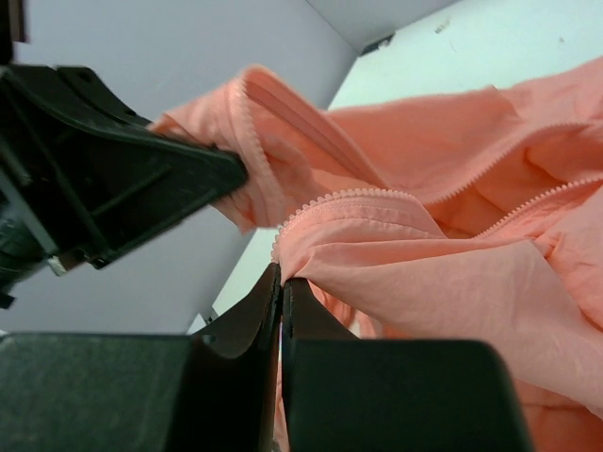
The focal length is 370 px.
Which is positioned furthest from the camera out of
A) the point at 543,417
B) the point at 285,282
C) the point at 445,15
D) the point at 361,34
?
the point at 361,34

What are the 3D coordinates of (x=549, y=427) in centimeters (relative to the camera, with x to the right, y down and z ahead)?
(16.3, 12.8, 23.9)

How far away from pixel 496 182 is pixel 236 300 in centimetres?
55.5

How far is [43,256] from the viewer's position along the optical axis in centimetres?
22.6

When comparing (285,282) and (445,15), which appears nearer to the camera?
(285,282)

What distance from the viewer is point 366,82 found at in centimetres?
76.0

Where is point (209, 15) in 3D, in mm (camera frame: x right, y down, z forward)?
(-190, -445, 751)

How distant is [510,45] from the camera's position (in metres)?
0.468

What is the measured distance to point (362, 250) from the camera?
0.152 m

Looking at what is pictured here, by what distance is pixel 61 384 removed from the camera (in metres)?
0.031

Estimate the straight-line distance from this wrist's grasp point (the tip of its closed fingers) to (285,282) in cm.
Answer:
2.8

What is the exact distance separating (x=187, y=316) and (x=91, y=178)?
0.701 m

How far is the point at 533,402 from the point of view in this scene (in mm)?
247

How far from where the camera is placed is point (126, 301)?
2.527 ft

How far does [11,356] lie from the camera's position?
0.107 feet

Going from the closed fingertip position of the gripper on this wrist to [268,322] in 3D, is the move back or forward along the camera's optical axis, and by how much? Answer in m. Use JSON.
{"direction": "back", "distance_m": 0.061}

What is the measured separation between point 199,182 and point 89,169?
61mm

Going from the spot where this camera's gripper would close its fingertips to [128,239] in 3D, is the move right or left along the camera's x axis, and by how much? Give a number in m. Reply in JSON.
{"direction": "left", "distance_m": 0.081}

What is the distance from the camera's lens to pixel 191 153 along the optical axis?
6.59 inches

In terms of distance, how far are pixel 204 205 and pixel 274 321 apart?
0.315ft

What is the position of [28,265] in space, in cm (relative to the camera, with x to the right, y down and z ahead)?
(-17.4, 2.1, 23.3)

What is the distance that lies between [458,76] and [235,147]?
1.557ft

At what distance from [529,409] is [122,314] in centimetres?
74.7

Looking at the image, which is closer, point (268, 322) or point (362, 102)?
point (268, 322)

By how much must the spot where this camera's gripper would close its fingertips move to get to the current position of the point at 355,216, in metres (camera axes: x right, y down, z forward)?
(0.030, -0.023, 0.010)

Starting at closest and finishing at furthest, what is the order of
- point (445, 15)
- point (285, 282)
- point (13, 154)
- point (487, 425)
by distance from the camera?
point (487, 425) < point (285, 282) < point (13, 154) < point (445, 15)

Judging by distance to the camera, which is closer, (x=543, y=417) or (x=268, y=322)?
(x=268, y=322)
